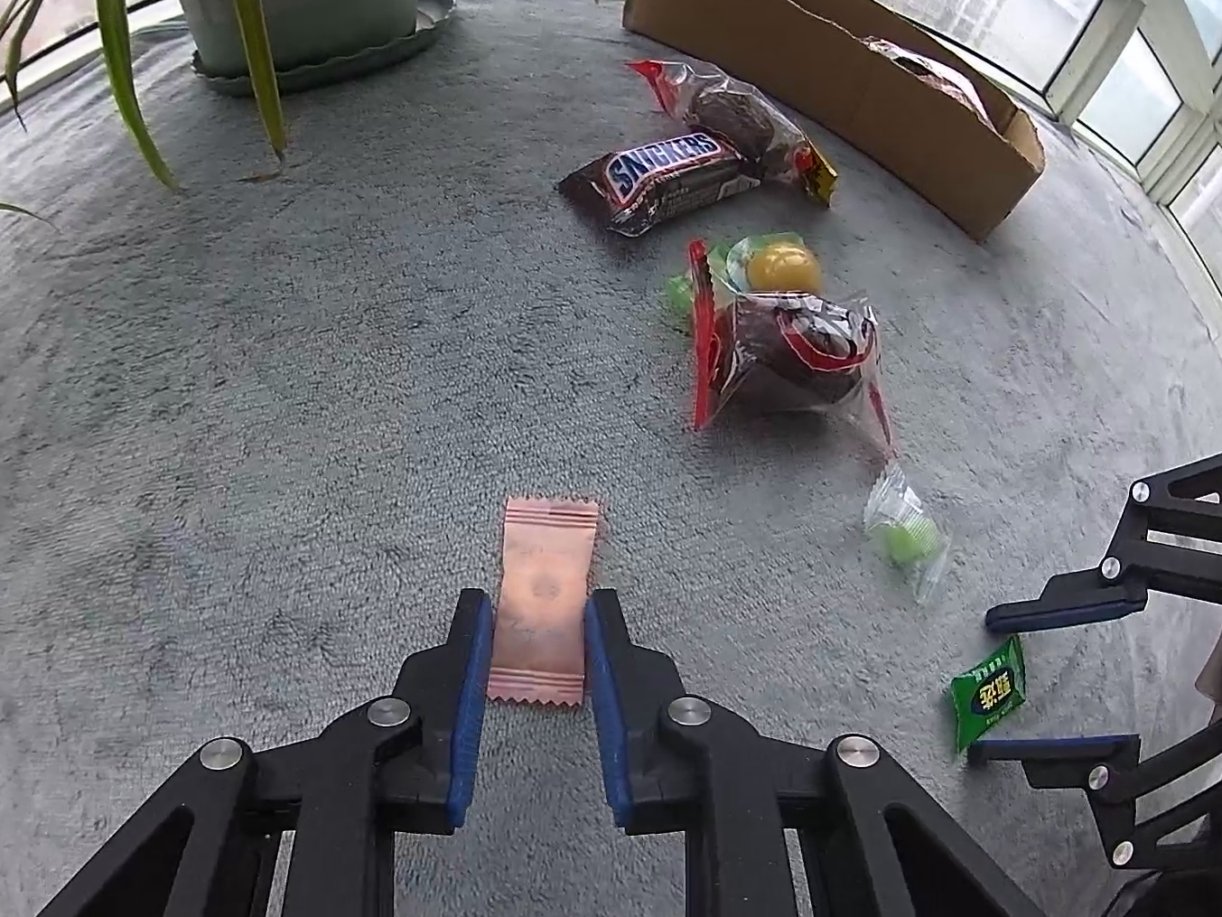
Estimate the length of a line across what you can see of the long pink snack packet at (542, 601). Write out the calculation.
Real size ≈ 4.9 cm
Opposite edges: (534, 701), (551, 499)
Size in the image = √((551 − 534)² + (701 − 499)²) = 203 px
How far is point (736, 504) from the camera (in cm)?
14.4
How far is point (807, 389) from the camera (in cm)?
13.7
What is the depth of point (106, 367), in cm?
14.2
